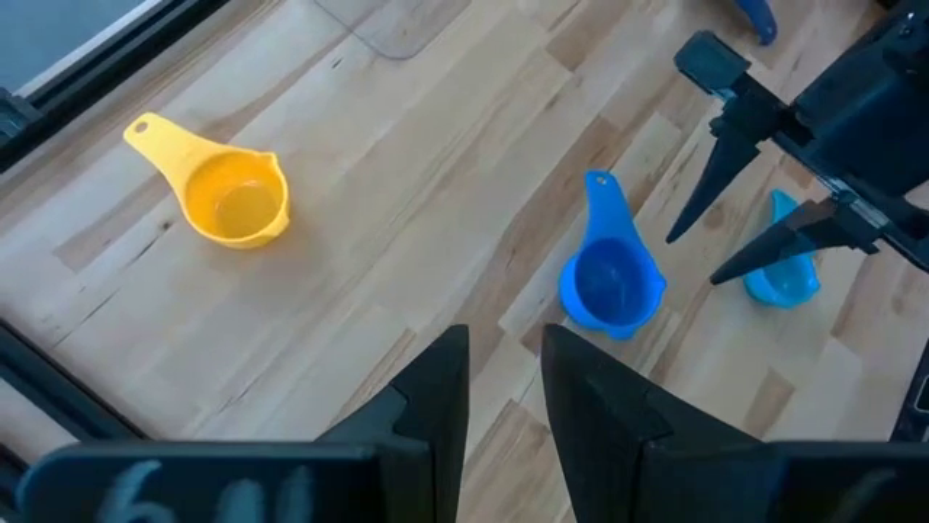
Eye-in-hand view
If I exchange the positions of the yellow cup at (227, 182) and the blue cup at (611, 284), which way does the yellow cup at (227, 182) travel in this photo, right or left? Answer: right
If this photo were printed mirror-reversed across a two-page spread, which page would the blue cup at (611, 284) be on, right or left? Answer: left
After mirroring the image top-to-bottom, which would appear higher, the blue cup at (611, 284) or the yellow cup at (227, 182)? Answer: the blue cup
